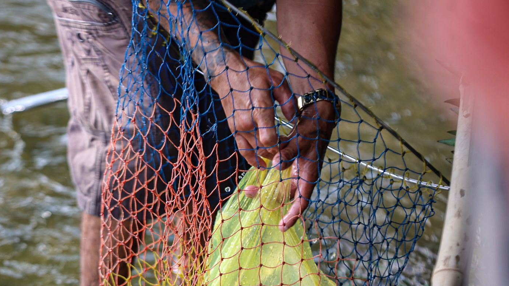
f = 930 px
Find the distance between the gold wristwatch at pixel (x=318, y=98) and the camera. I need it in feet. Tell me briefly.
About 4.1 feet.
